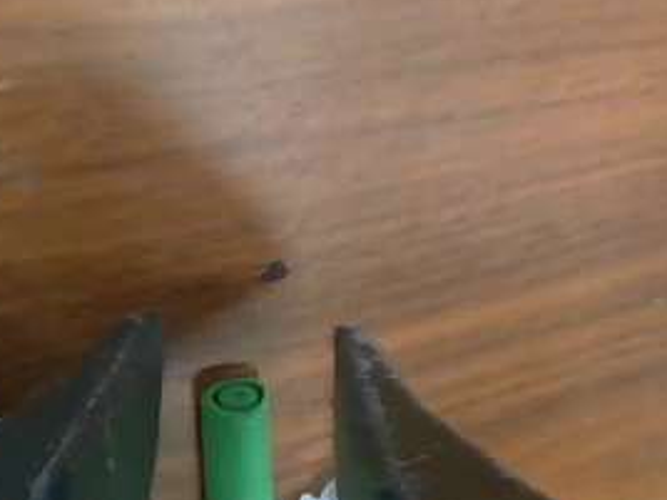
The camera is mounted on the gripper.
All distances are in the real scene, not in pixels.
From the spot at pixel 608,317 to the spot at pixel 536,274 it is 1 inch.
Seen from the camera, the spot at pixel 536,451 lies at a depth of 8 inches.
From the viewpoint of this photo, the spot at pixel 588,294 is 8 inches away.
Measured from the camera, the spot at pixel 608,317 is 8 inches away.
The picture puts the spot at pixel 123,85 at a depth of 6 inches.
